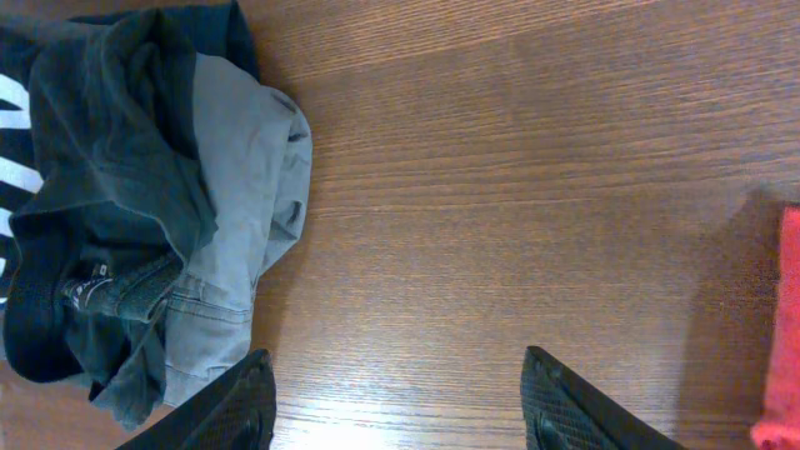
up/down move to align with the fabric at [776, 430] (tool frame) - 4.8 inches down.
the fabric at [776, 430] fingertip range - 9.8 inches.
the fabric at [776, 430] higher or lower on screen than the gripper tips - Lower.
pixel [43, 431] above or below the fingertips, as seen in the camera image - Below.
